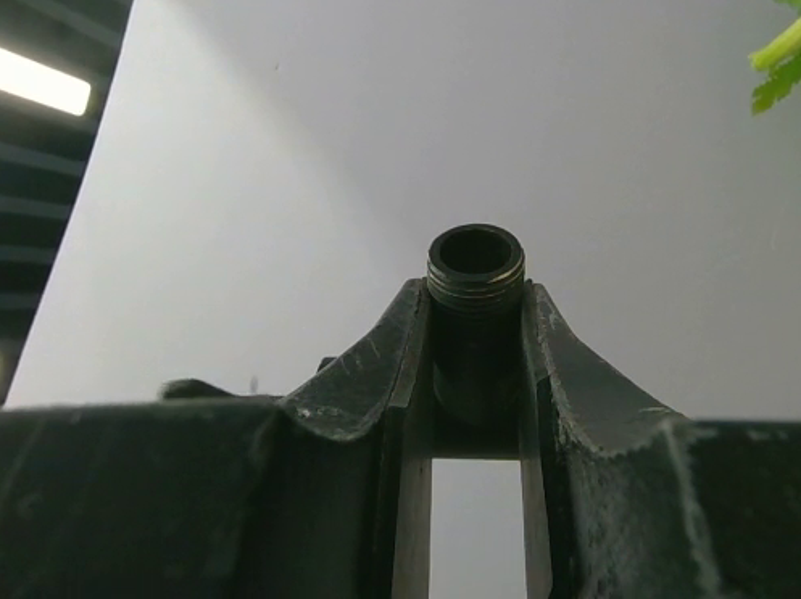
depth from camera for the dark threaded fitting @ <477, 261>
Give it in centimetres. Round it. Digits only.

14

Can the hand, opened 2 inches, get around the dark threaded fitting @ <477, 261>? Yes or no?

yes

